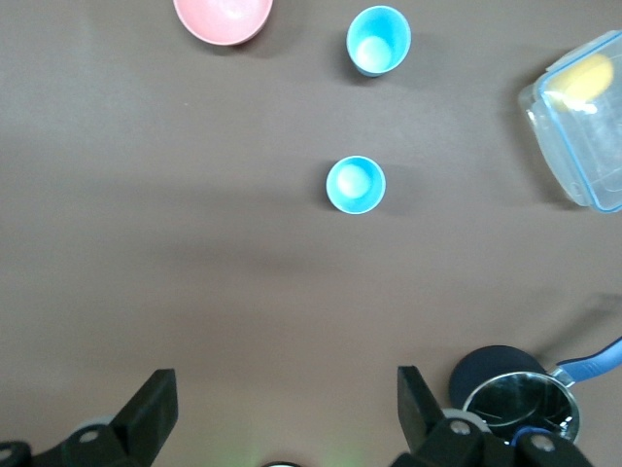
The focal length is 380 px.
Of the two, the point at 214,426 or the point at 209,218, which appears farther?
the point at 214,426

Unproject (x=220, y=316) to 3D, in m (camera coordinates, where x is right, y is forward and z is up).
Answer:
(-0.160, 0.644, -0.140)

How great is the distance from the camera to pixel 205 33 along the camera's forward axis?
1.702 ft

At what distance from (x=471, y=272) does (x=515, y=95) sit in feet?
0.888

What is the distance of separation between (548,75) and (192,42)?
48.9 centimetres

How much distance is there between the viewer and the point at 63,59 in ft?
1.880

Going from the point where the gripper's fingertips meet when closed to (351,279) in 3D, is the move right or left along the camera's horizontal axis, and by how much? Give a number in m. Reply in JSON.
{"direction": "right", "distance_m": 0.073}

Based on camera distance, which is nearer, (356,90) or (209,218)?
(356,90)

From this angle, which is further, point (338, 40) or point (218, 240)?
point (218, 240)

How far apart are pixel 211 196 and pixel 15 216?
34.6 centimetres

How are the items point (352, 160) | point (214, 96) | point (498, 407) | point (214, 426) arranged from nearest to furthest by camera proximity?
point (352, 160), point (214, 96), point (498, 407), point (214, 426)

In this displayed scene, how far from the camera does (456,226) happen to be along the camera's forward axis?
0.584 metres

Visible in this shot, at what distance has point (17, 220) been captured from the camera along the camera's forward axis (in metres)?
0.633

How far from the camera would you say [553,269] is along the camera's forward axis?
0.587 metres

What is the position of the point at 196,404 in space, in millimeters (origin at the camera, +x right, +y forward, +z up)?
(-213, 684, -309)

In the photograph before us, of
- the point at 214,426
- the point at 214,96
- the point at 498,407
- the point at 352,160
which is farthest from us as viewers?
the point at 214,426

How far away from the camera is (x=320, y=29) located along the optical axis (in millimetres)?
539

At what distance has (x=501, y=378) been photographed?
1.769 ft

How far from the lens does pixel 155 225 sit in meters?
0.618

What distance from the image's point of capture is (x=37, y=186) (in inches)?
24.33

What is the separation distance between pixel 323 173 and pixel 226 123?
0.167 meters

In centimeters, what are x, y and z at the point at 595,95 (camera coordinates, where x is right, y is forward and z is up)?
(35.4, 46.7, 17.5)

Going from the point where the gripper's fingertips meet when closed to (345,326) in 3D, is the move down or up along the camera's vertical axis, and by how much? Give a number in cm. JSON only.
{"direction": "down", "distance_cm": 9.3}

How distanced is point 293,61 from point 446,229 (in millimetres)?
342

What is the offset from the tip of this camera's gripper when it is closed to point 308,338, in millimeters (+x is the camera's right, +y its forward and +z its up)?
(3, 477, -116)

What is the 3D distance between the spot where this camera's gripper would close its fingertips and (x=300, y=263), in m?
0.451

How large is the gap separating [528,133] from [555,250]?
18.6 centimetres
